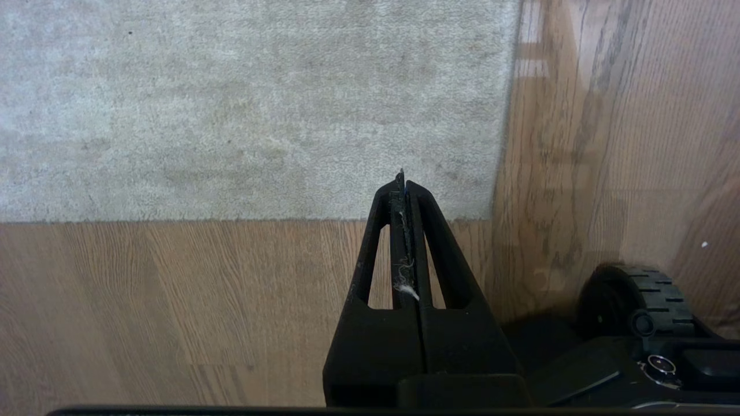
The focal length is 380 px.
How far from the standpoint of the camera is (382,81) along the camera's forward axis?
43.6cm

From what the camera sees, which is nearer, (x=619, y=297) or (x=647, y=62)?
(x=647, y=62)

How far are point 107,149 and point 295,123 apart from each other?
0.254 metres

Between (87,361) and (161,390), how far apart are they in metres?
0.137

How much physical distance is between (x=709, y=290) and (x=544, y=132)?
371 millimetres

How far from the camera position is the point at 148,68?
1.431ft

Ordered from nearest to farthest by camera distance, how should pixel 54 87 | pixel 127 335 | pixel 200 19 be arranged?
pixel 200 19
pixel 54 87
pixel 127 335

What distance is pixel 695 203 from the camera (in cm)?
49.7

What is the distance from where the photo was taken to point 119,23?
16.41 inches

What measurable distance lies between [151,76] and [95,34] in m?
0.071

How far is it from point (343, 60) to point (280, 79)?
0.253ft

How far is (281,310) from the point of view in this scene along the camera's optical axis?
0.594 metres

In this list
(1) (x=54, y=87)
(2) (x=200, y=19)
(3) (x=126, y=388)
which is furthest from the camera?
(3) (x=126, y=388)

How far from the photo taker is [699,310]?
22.45 inches

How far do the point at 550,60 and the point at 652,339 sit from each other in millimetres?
319

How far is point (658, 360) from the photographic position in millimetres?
361

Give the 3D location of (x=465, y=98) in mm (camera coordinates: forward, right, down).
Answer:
(441, 111, -139)

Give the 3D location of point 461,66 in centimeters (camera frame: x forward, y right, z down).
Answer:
(42.6, 10.4, -17.1)

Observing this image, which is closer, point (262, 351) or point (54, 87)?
point (54, 87)

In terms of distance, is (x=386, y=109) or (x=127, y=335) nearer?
(x=386, y=109)

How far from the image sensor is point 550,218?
1.685 feet

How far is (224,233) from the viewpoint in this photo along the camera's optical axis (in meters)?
0.536

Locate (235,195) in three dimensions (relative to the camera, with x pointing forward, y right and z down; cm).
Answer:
(50.1, -18.1, -2.9)
